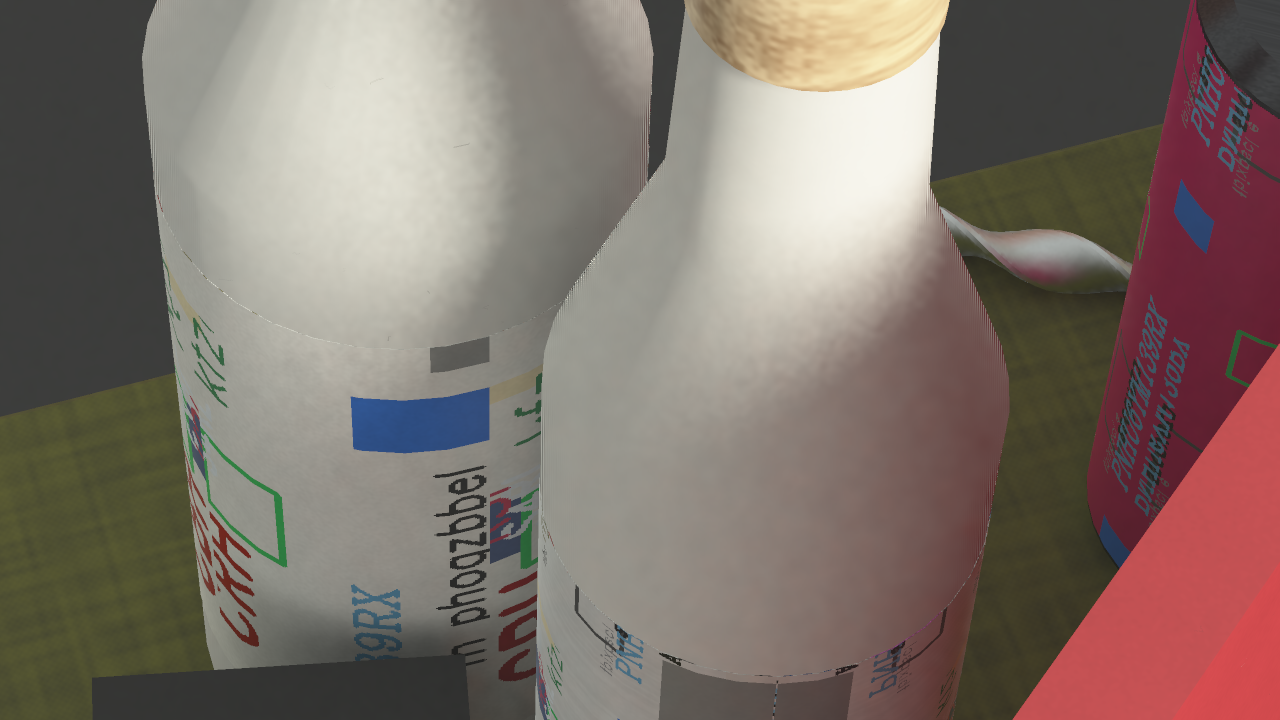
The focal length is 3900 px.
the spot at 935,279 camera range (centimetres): 47.0
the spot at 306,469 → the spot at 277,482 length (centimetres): 0.8
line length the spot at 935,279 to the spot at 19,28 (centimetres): 135.3
